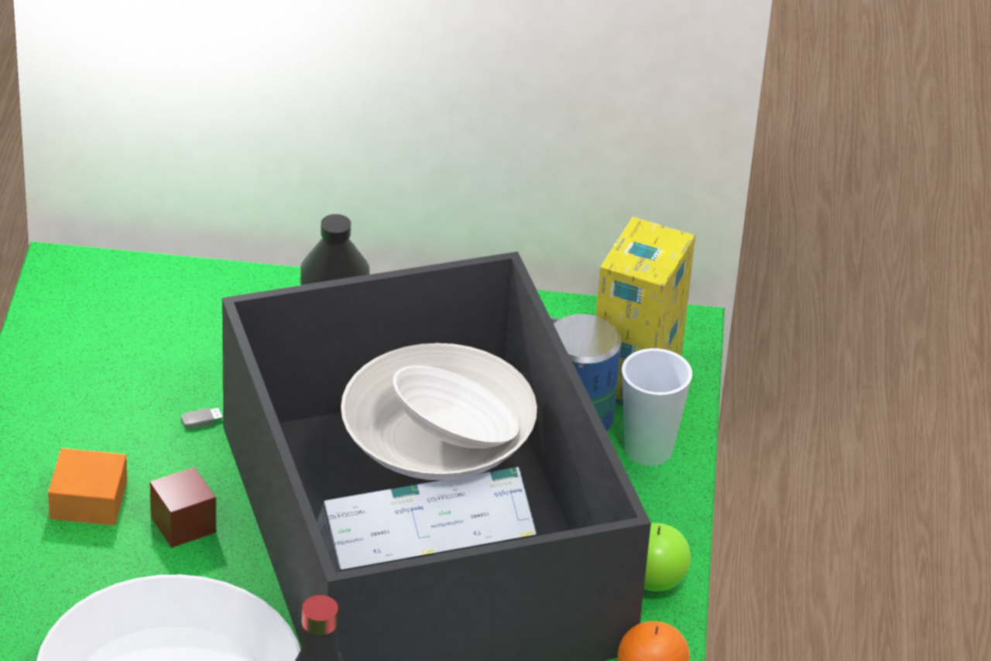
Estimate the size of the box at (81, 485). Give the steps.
True span ≈ 6.9 cm
Edge pixels: (51, 483), (124, 490)
Apparent span = √((124 - 51)² + (490 - 483)²) = 73 px
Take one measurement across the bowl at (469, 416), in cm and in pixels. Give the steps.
True span ≈ 12.8 cm
Edge pixels: (393, 378), (512, 438)
Apparent span = √((512 - 393)² + (438 - 378)²) = 133 px
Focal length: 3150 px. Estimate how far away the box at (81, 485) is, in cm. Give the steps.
Depth = focal length · true span / apparent span = 3150 · 6.9 / 73 = 297.7 cm
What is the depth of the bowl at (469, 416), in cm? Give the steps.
Depth = focal length · true span / apparent span = 3150 · 12.8 / 133 = 303.2 cm
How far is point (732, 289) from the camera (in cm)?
335.6
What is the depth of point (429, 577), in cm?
278.3
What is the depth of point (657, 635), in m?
2.869
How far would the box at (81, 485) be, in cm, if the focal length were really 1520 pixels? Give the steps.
Depth = focal length · true span / apparent span = 1520 · 6.9 / 73 = 143.7 cm
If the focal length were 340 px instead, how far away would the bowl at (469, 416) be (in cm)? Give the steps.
Depth = focal length · true span / apparent span = 340 · 12.8 / 133 = 32.7 cm
